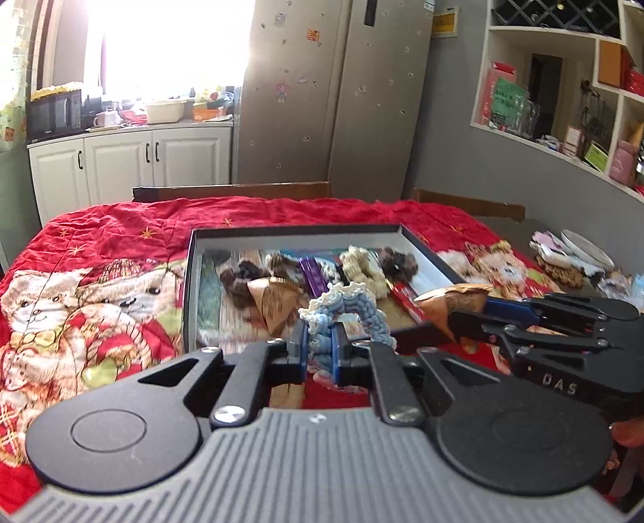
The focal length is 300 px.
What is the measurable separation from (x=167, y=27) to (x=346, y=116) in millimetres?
1461

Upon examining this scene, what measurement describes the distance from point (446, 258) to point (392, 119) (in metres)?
1.19

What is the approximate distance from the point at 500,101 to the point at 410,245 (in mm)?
1071

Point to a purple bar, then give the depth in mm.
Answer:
[312, 273], 339 mm

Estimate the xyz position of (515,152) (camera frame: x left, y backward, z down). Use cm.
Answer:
(-80.2, -97.9, -42.1)

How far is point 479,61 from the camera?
1044 millimetres

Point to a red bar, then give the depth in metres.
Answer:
(406,298), 0.342 metres

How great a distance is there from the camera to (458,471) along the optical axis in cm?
4.0

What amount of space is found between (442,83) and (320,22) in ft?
2.29

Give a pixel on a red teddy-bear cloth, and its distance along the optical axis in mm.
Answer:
[101, 249], 353 mm

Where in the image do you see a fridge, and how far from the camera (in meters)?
(333, 101), 1.267 meters

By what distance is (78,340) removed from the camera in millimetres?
223

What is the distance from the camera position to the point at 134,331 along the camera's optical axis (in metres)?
0.26

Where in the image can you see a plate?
[584,246]

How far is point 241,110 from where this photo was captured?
3.843 ft

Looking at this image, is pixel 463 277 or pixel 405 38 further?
pixel 405 38

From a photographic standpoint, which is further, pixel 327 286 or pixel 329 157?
pixel 329 157

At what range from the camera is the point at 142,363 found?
221mm

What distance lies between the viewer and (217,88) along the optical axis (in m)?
1.55

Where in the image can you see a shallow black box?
(193, 281)

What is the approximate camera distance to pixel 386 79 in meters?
1.27

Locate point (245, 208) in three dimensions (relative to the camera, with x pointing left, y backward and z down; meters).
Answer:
(0.131, -0.519, -0.085)
